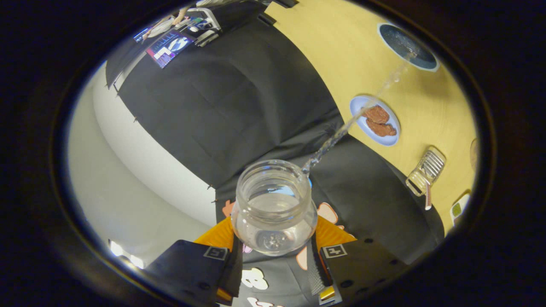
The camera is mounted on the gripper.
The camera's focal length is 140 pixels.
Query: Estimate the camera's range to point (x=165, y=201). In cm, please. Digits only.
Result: 191.7
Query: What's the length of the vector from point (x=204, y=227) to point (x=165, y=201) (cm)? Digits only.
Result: 102.0
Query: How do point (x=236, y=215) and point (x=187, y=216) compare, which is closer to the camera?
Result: point (x=236, y=215)
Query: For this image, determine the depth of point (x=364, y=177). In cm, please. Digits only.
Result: 55.3
